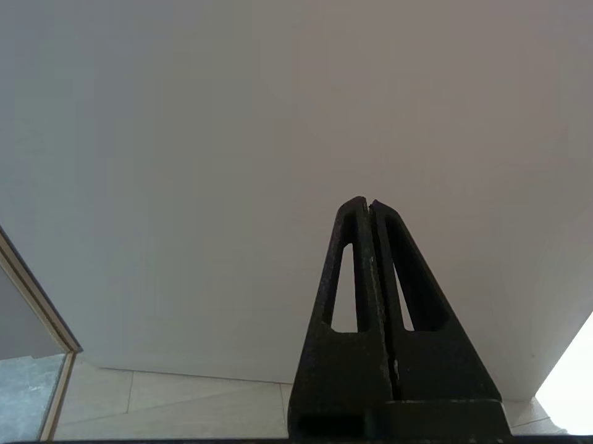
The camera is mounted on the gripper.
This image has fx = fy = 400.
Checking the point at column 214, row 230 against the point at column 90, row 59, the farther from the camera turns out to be the point at column 214, row 230.
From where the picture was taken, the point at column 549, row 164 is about 43.6 cm away.
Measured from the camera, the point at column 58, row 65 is 42.9 cm away.
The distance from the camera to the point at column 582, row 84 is 37.8 cm.
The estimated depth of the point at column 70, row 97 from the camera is 45.2 cm.
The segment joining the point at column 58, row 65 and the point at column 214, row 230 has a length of 25.2 cm.
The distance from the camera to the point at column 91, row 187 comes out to 53.2 cm.
